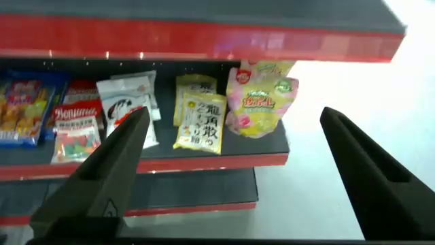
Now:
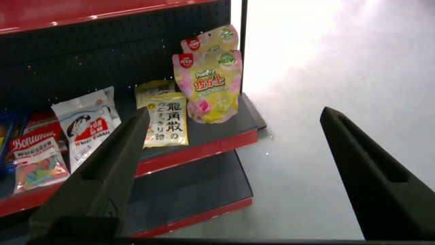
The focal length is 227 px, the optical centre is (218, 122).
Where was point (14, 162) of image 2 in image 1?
[54, 130]
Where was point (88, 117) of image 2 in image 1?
[130, 102]
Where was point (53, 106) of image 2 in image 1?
[98, 83]
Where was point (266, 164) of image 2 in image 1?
[275, 171]
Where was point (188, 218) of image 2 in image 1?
[193, 207]
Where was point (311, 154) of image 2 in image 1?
[320, 172]
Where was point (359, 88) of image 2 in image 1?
[384, 117]
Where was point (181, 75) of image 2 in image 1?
[233, 89]
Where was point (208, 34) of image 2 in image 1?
hidden
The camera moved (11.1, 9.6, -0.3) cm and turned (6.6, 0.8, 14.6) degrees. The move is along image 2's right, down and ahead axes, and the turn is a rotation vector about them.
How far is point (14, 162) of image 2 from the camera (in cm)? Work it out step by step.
Match in image 1: (54, 130)
Lens distortion: small
Without the rotation = (54, 130) rotated by (-6.6, -0.8, -14.6) degrees = (56, 199)
Disparity in x = 56 - 14 = 42 px
Pixels from centre = 56 - 218 = -162 px
Depth = (focal length * move right - pixels from centre * move ahead) / disparity = (227 * 11.1 - (-162) * (-0.3)) / 42 = (2519.7 - 48.6) / 42 = 2471.1 / 42 = 58.8 cm
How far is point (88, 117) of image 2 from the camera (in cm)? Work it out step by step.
Match in image 1: (130, 102)
Lens distortion: small
Without the rotation = (130, 102) rotated by (-6.6, -0.8, -14.6) degrees = (127, 151)
Disparity in x = 127 - 88 = 39 px
Pixels from centre = 127 - 218 = -91 px
Depth = (focal length * move right - pixels from centre * move ahead) / disparity = (227 * 11.1 - (-91) * (-0.3)) / 39 = (2519.7 - 27.3) / 39 = 2492.4 / 39 = 63.9 cm
